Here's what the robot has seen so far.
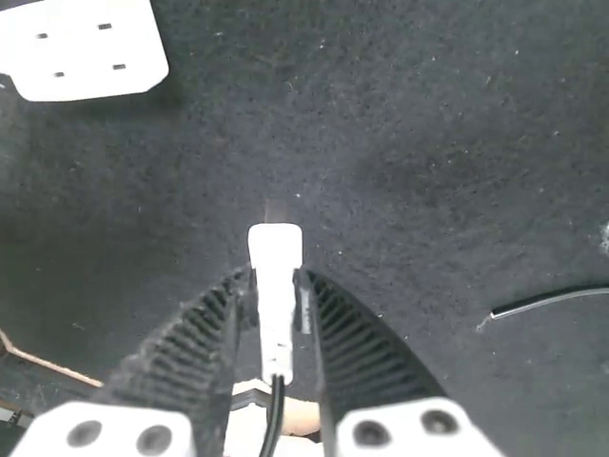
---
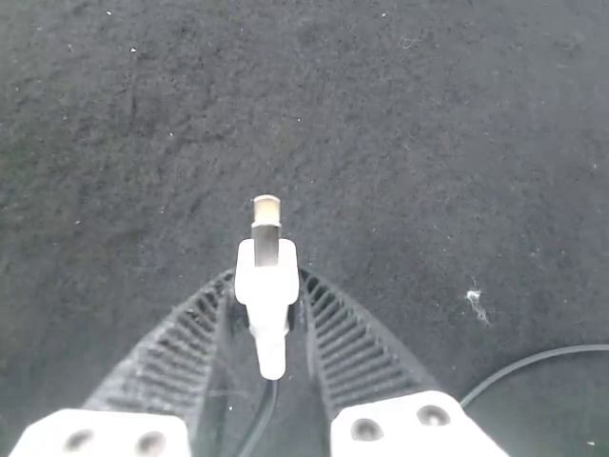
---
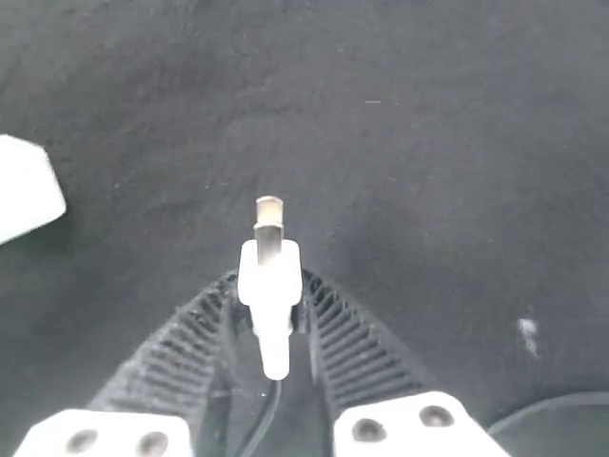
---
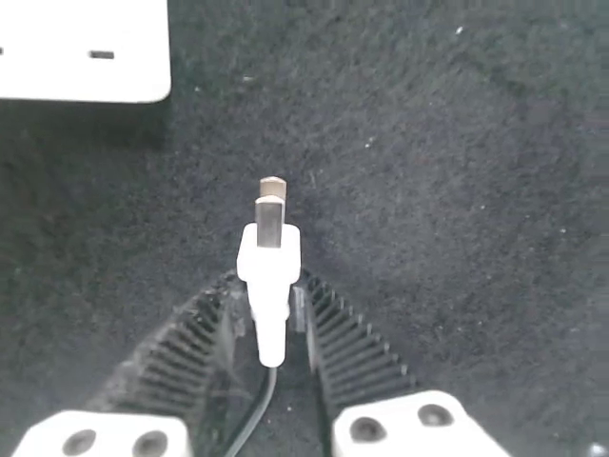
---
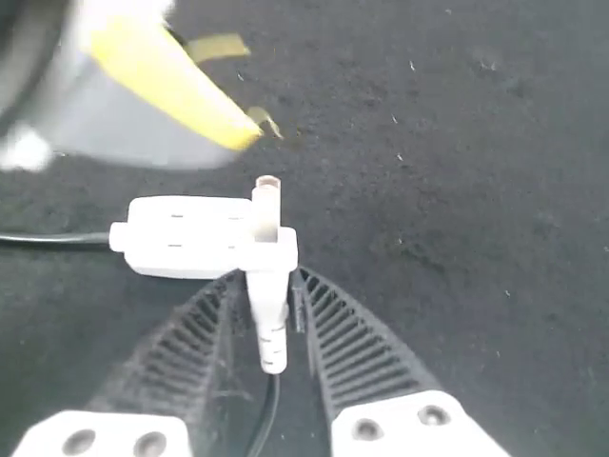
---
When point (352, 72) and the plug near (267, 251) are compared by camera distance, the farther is point (352, 72).
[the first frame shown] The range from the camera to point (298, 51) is 15 cm.
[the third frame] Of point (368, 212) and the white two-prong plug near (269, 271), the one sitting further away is point (368, 212).
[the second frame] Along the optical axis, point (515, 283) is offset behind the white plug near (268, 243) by 7 cm.
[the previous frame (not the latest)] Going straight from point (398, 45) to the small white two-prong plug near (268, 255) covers 6 cm.
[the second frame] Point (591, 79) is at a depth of 21 cm.
